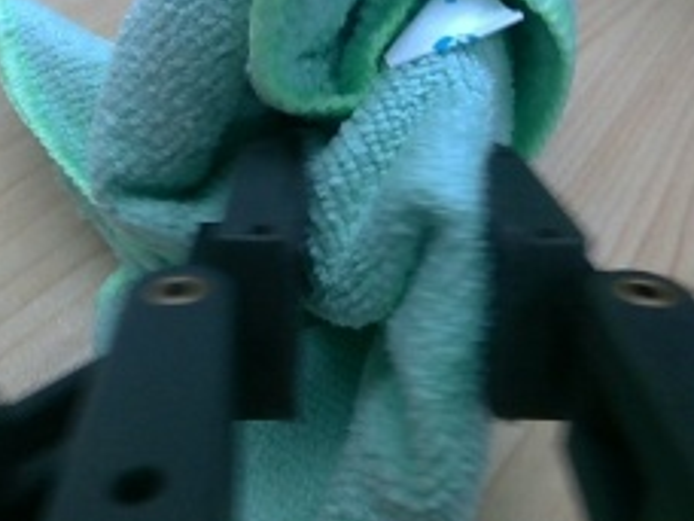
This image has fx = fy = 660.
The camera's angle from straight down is 31 deg.
